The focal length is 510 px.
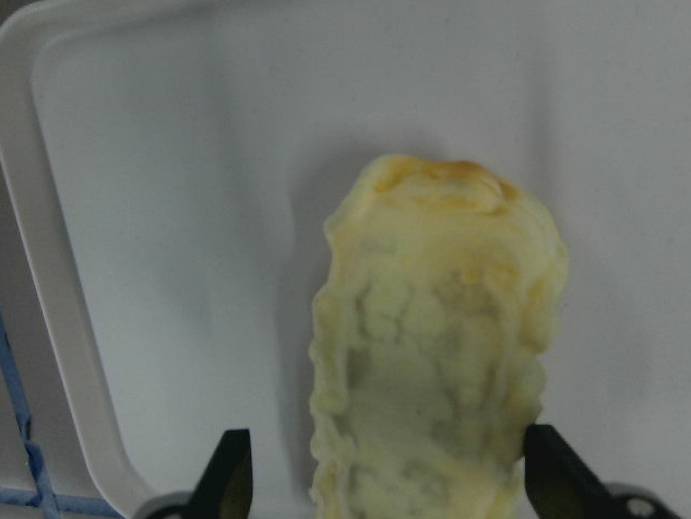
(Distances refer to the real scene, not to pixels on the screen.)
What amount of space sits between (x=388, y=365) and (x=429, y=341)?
14 millimetres

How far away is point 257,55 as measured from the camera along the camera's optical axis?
0.559 ft

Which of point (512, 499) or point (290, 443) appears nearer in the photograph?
point (512, 499)

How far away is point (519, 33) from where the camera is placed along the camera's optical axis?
0.483 ft

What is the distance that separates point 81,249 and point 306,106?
0.116 m

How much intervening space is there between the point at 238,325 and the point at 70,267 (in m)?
0.079

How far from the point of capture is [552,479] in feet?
0.417

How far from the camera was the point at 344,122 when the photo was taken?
16.8 centimetres

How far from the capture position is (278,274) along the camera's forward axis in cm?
19.0

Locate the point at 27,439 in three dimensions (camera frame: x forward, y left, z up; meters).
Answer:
(0.256, 0.161, -0.091)

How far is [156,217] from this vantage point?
0.651ft

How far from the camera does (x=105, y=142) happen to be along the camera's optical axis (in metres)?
0.196

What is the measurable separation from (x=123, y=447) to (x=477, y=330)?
186 mm

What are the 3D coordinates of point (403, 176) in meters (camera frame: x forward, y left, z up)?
(0.142, -0.016, 0.023)

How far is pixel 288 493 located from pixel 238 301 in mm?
87

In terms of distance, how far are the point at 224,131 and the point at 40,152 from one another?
8.2 cm

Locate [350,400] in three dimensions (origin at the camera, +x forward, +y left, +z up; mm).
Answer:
(147, -2, -41)

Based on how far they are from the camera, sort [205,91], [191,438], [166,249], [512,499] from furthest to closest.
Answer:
[191,438], [166,249], [205,91], [512,499]

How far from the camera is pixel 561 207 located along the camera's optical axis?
156 mm

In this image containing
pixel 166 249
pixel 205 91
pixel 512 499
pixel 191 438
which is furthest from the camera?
pixel 191 438

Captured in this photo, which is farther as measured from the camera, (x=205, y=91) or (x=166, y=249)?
(x=166, y=249)

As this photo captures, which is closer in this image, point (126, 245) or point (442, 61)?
point (442, 61)

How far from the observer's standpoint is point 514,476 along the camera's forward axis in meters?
0.142
